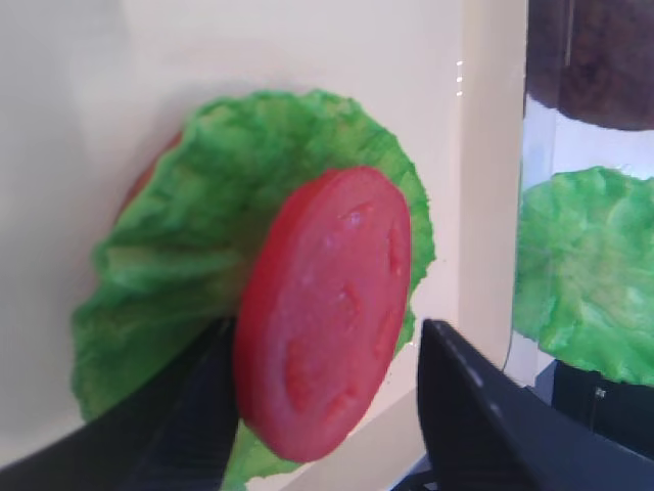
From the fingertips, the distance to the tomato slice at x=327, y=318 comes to 0.6 cm.
